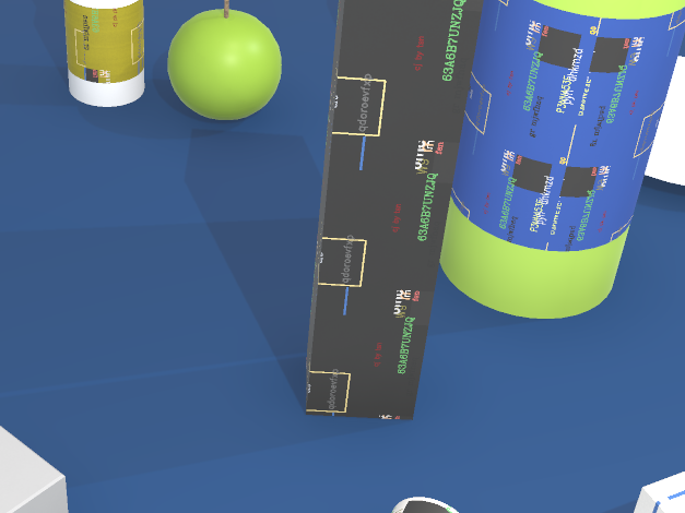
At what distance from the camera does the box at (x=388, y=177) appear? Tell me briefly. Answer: That's 44.7 cm.
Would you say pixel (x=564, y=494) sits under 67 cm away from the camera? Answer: Yes.
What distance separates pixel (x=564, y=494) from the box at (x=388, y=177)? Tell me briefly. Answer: 15.2 cm or so.
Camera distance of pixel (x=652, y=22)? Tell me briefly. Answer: Pixel (x=652, y=22) sits about 49.4 cm away.
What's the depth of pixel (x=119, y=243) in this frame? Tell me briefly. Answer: It's 60.1 cm away.
